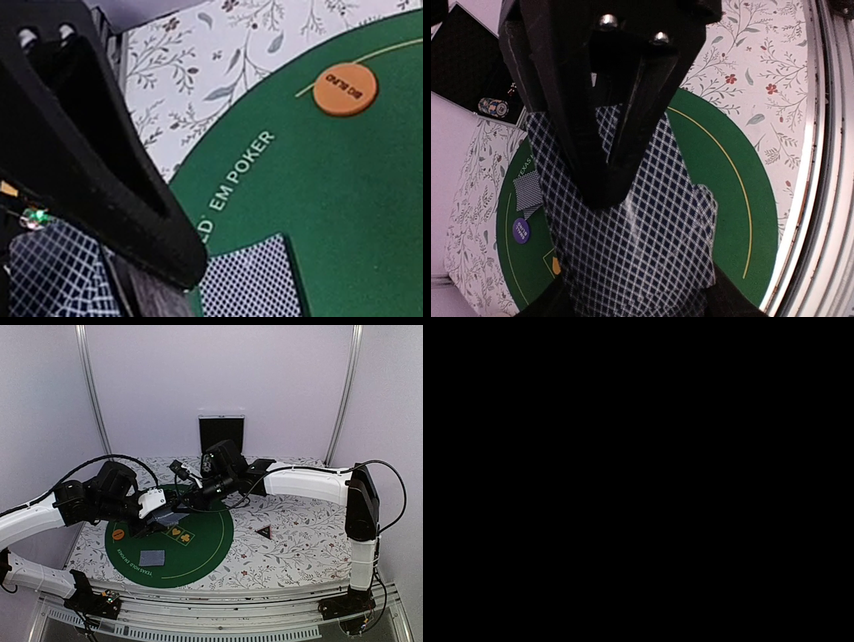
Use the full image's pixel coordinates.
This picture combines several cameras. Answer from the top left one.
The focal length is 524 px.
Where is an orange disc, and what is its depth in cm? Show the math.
Pixel: (345, 89)
Edge pixels: (311, 89), (377, 89)
Size in pixels = 377 - 311 = 66 px
Actual size ≈ 5.1 cm
Distance = focal length · actual size / size in pixels = 524 · 5.1 / 66 = 40.5 cm
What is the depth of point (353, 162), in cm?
34.6
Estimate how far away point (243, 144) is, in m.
0.393
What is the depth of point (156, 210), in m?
0.120
